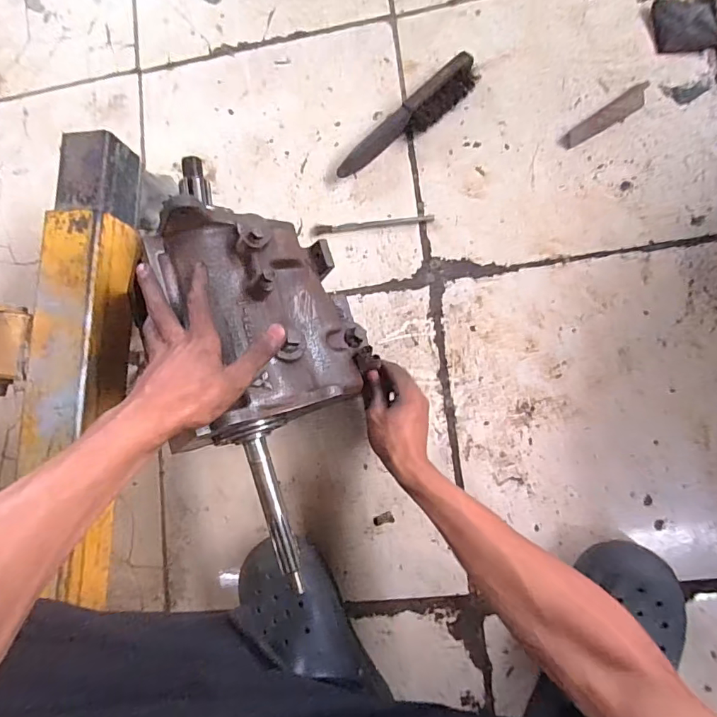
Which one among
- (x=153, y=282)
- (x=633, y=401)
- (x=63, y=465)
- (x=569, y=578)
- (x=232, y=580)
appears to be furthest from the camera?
(x=232, y=580)

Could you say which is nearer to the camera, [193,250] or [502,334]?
[193,250]

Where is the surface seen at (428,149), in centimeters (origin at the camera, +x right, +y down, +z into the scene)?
(9.9, -28.9, 64.0)

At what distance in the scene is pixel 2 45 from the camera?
0.781 m

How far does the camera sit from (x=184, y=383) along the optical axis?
35.7cm

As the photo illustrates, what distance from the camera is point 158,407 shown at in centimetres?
33.9

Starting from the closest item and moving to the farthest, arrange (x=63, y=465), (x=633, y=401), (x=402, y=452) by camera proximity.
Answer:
(x=63, y=465) < (x=402, y=452) < (x=633, y=401)

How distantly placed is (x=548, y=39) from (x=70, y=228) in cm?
65.8

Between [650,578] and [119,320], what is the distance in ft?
2.135

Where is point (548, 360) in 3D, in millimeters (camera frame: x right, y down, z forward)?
(241, 3, 577)

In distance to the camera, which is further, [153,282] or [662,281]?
[662,281]

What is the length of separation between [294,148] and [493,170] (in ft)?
0.935

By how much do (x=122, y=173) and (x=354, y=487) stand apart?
48.1cm

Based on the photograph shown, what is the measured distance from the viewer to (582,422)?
559 millimetres

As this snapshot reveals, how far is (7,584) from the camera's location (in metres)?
0.244

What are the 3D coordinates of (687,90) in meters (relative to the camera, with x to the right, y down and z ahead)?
(0.425, -0.344, 0.585)

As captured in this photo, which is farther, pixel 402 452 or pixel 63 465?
pixel 402 452

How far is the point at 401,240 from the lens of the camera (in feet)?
2.066

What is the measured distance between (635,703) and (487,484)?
0.931 feet

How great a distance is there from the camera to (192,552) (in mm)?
624

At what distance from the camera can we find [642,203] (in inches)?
22.94

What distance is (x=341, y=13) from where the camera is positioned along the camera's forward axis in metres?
0.690

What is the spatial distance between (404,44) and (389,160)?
176 millimetres
